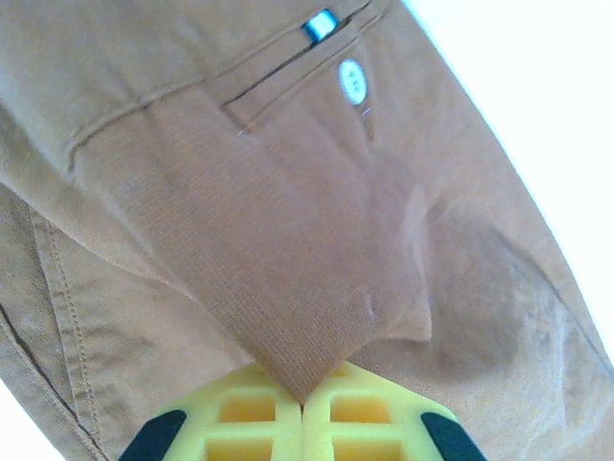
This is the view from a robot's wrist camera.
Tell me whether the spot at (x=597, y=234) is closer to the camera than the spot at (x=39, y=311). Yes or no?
No.
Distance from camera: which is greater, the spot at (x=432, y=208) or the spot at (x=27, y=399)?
The spot at (x=432, y=208).
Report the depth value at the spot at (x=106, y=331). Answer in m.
Approx. 0.18 m.
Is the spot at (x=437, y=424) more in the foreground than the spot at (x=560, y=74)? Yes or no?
Yes.
